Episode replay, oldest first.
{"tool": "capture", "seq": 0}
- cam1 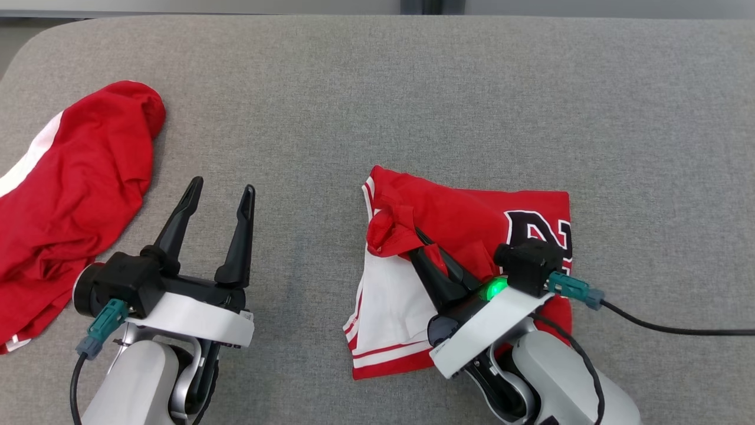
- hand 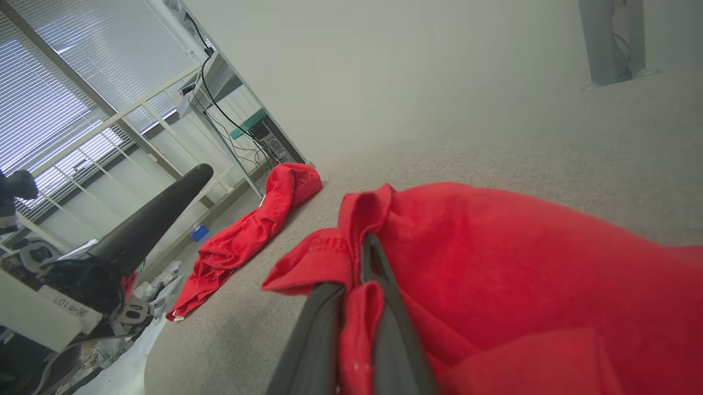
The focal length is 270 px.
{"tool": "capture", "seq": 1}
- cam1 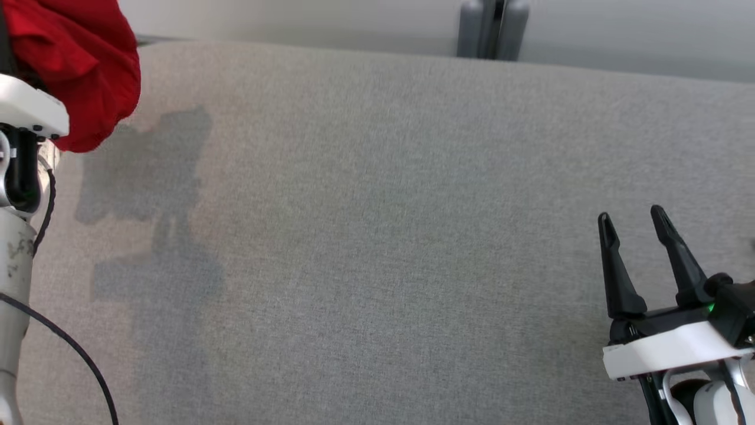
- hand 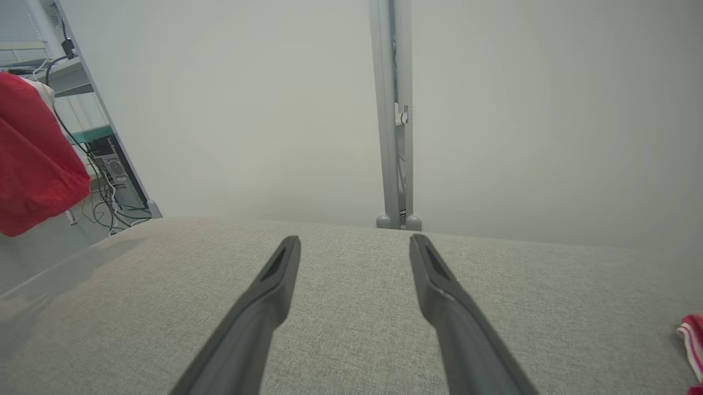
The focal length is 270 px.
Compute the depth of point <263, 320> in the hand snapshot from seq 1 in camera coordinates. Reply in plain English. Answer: It's 7.3 centimeters away.
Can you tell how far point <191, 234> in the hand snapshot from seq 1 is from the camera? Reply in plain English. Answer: It's 47.6 centimeters away.
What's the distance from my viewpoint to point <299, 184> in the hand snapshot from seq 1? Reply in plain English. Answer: 76.1 centimeters, roughly.
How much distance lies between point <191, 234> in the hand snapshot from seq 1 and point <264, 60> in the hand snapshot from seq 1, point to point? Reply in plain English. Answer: Estimated: 43.6 centimeters.
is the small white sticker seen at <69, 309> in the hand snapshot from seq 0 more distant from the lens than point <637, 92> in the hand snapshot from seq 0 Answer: no
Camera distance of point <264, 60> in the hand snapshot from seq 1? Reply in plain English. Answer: Somewhere near 63.0 centimeters.
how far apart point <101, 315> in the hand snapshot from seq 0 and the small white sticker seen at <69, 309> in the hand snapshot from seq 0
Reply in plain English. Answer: ~1.4 centimeters
